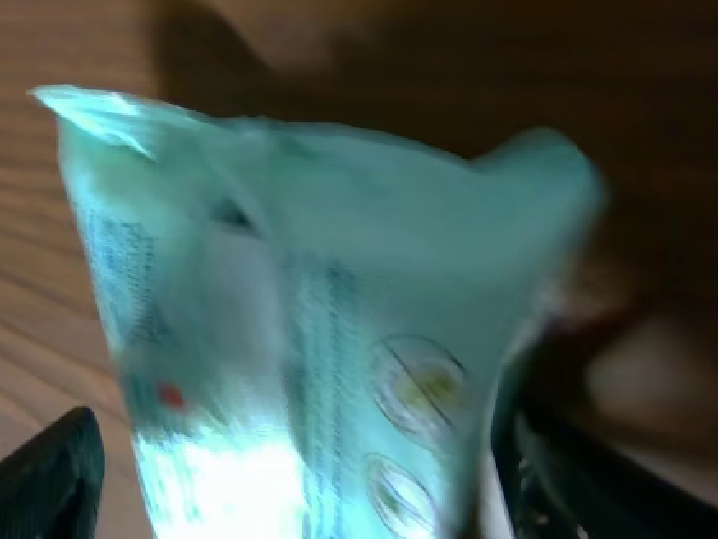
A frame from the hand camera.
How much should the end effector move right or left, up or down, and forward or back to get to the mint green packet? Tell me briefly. Should be 6 millimeters to the right, 39 millimeters up and 6 millimeters back.
